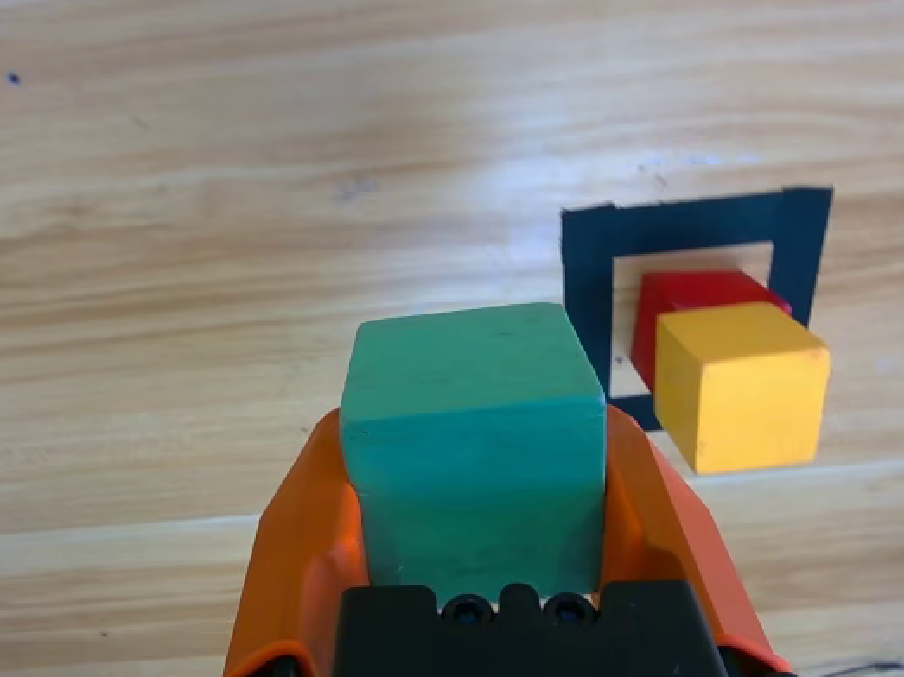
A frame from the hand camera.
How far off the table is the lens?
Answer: approximately 25.8 centimetres
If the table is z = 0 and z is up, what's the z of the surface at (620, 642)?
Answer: approximately 20.6 centimetres
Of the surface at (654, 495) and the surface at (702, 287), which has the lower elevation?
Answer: the surface at (702, 287)
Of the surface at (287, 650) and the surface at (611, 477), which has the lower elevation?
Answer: the surface at (611, 477)
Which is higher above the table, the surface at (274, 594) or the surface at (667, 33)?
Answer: the surface at (274, 594)
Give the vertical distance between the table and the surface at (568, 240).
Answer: approximately 0.0 centimetres
